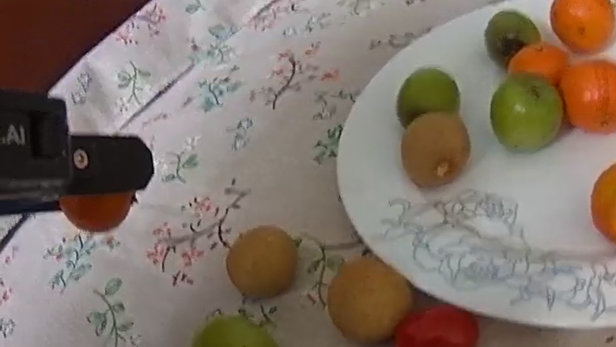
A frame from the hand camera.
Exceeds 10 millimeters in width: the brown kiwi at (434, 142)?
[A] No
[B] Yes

B

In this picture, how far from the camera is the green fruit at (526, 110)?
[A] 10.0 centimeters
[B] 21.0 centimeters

B

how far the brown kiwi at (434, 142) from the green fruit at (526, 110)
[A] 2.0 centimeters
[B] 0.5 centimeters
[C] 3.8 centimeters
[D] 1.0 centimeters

C

